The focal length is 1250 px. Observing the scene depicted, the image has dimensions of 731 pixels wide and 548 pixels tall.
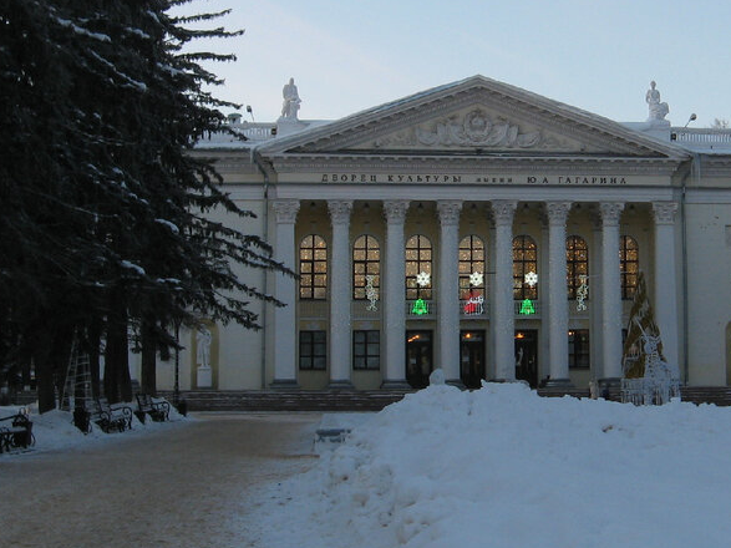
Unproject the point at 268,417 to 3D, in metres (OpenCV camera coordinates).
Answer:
(-2.93, 4.38, 39.32)

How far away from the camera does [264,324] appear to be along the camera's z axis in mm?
51539

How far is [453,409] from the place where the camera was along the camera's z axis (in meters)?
18.0

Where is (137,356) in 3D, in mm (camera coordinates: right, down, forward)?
(-9298, 3352, 53103)

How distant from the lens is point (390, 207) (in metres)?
50.7

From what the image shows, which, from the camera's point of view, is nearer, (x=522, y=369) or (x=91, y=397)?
(x=91, y=397)

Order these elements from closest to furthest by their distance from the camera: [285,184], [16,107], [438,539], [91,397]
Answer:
[438,539]
[16,107]
[91,397]
[285,184]

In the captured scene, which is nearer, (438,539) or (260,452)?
(438,539)

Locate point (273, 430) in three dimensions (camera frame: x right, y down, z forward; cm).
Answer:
(-204, 350, 2892)

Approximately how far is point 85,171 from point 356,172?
1098 inches

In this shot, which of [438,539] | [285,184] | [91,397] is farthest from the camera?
[285,184]

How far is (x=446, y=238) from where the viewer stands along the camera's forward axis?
50977 mm

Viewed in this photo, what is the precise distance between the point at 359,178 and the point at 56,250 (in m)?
29.3

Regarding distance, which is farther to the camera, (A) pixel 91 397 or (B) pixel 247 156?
(B) pixel 247 156

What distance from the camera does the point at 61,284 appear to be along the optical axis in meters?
22.9

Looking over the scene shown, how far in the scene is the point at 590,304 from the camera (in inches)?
2099

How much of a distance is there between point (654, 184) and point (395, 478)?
42161mm

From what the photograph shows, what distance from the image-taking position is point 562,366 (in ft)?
167

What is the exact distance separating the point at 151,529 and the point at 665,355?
134ft

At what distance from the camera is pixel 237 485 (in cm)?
1524

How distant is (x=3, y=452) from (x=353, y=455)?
720cm

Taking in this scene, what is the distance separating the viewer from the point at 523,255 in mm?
53852

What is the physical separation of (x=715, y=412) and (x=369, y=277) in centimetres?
3735
